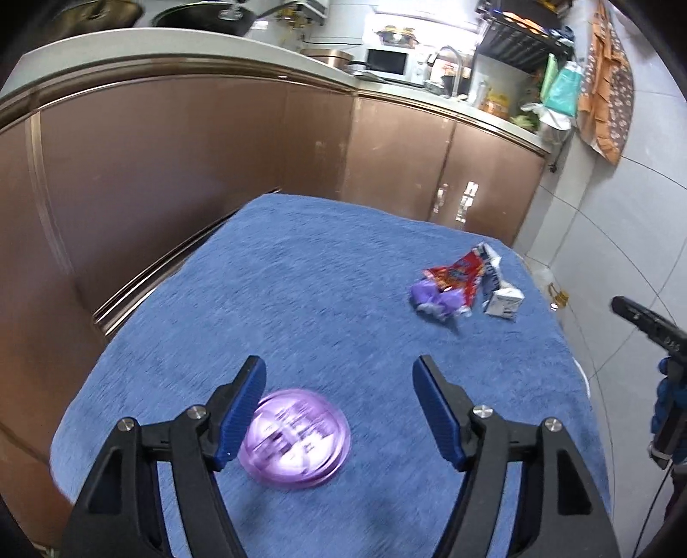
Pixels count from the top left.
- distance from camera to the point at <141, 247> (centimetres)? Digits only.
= 32.4
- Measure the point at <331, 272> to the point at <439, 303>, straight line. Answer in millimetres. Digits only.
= 144
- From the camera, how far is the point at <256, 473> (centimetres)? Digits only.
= 14.5
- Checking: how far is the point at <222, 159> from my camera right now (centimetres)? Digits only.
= 43.5
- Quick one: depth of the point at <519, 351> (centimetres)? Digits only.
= 28.0
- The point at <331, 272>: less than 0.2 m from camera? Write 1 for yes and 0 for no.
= 0
